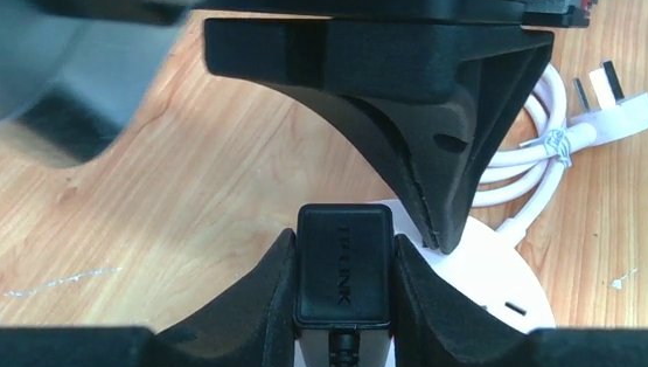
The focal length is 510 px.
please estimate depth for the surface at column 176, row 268 Roughly 213 mm.
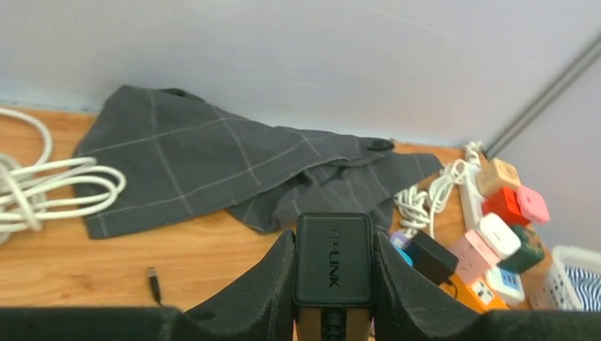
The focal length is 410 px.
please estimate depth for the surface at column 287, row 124 Roughly 716 mm.
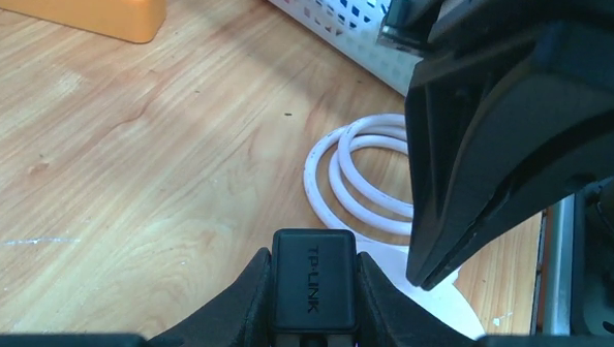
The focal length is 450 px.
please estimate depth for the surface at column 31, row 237 Roughly 200 mm.
